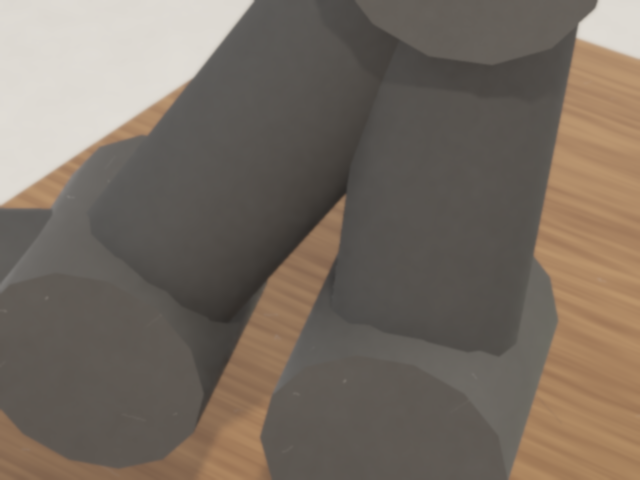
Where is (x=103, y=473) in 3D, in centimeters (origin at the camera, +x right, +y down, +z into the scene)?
(-10.9, 11.7, 118.1)

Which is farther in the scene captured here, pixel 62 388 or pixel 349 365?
pixel 62 388

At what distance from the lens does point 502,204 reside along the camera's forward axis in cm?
88.9

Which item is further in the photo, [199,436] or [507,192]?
[199,436]

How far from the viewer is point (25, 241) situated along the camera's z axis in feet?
3.313

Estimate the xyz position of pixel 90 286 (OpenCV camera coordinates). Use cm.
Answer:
(-9.4, 1.9, 96.2)

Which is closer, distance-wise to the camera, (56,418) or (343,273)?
(343,273)

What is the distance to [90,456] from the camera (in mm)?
1015

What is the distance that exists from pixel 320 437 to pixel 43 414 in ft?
0.448

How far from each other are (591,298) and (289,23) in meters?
0.469

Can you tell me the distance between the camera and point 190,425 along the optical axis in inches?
38.96

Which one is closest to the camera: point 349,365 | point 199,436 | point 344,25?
point 344,25

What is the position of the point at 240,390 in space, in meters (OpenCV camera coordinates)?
(-0.042, 0.079, 1.236)

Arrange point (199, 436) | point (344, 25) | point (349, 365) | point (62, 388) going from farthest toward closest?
point (199, 436) → point (62, 388) → point (349, 365) → point (344, 25)

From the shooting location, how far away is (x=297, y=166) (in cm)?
90.8

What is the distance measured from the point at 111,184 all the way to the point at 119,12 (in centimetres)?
226.5

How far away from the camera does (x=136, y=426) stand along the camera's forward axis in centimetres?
99.8

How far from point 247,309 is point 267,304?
26.6 centimetres

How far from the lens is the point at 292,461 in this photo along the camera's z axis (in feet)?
3.126

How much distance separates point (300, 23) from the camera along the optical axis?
34.33 inches

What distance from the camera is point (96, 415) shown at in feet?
3.283

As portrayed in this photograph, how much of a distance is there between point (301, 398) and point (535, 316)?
11.2cm

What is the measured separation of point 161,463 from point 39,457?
0.205 feet
